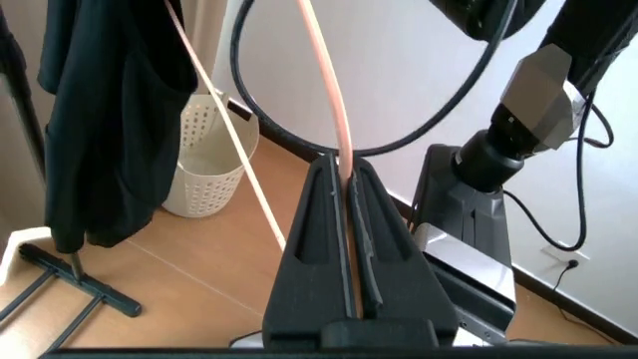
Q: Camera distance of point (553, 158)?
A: 1.20 m
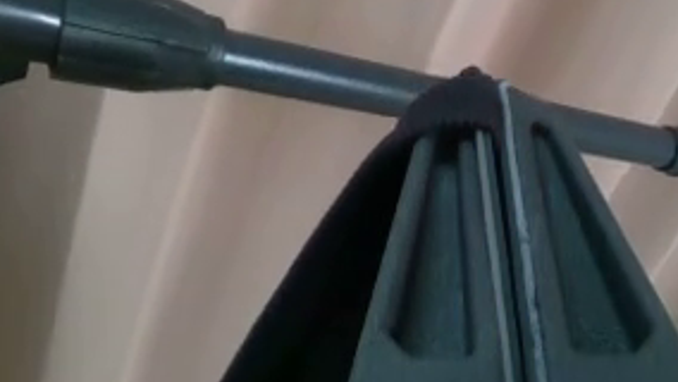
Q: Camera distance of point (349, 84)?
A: 0.28 m
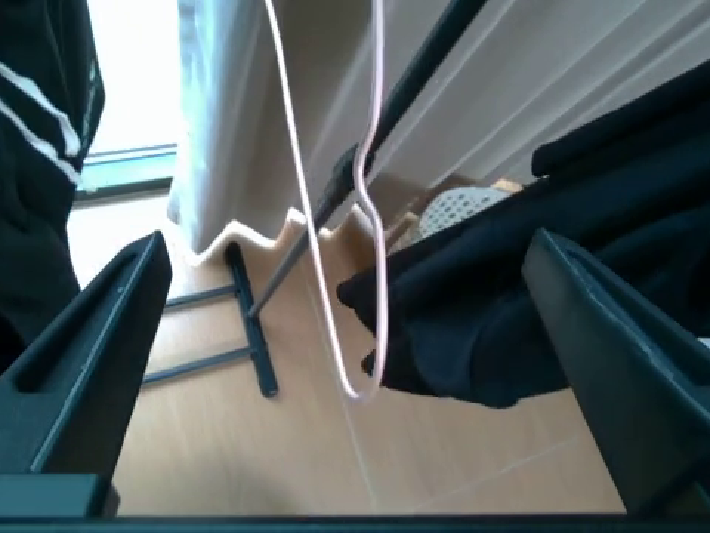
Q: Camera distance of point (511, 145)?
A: 1.00 m
